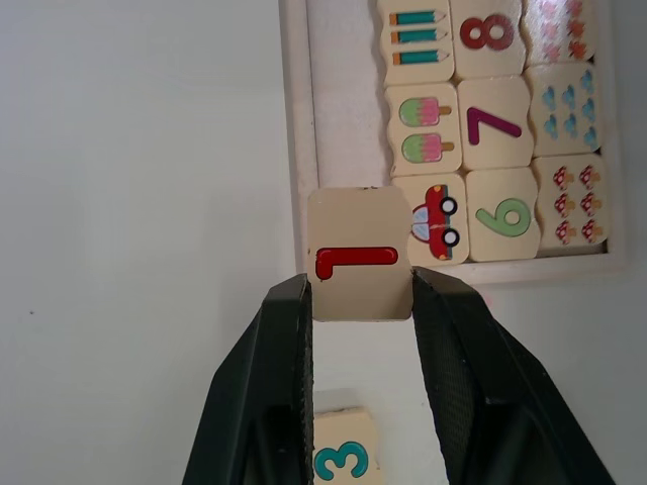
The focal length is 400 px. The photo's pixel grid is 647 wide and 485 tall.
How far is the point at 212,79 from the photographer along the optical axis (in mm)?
158

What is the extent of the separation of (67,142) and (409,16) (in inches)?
5.70

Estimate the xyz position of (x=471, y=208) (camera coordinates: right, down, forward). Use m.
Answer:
(0.057, -0.013, 0.154)

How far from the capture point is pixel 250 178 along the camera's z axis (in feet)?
0.52

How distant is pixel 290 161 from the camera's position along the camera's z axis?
6.21 inches

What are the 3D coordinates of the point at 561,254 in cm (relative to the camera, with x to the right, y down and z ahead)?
(9.5, 0.5, 15.8)

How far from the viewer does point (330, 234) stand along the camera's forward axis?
0.328 ft

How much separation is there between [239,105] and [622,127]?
0.15 metres

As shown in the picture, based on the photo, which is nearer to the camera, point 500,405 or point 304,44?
point 500,405

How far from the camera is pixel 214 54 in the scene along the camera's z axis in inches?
6.24

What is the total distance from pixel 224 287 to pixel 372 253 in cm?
8.0

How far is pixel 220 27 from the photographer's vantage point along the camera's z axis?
159 mm

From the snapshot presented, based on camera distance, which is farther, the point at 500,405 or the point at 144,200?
the point at 144,200

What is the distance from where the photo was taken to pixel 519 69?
0.15 m

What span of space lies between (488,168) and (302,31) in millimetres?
91

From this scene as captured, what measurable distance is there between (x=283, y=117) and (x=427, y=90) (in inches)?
2.25

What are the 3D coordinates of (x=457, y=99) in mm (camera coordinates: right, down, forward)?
(52, -55, 155)

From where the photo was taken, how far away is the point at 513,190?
0.15 metres

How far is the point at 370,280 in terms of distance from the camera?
9.7 cm

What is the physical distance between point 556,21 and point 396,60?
2.57 inches
